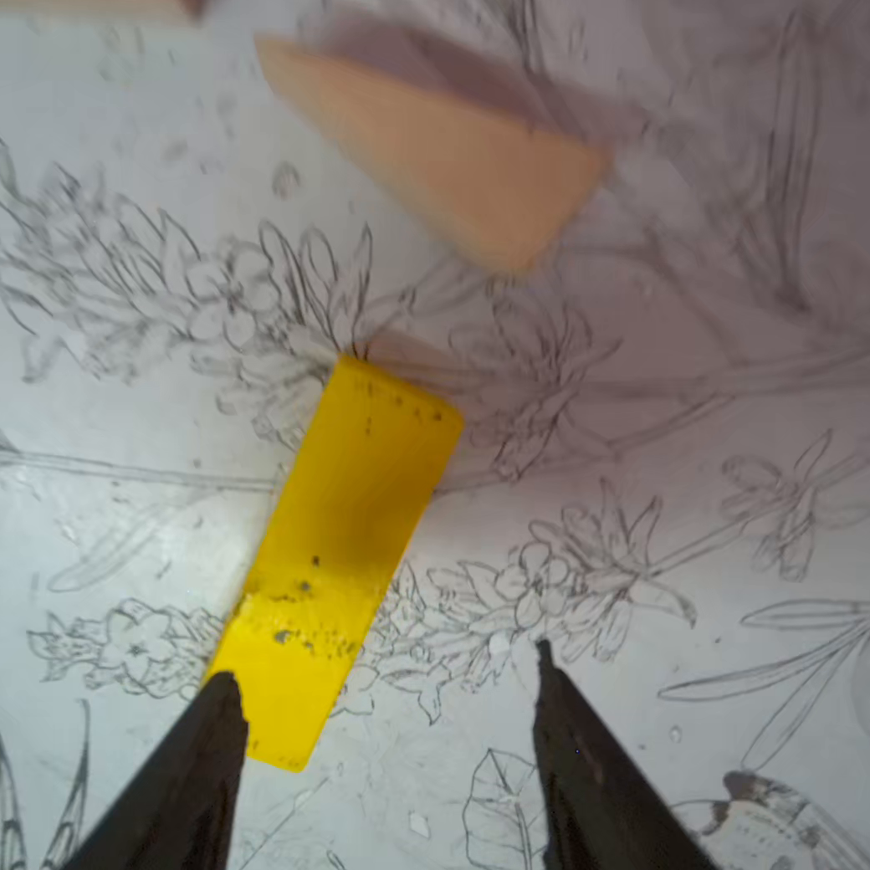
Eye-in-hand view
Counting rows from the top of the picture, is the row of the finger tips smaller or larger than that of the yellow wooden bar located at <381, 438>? Larger
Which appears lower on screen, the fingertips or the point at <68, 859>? The point at <68, 859>
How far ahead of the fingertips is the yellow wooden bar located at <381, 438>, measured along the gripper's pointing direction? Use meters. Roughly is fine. 0.04
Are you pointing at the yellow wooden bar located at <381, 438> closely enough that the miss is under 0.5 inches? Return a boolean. False
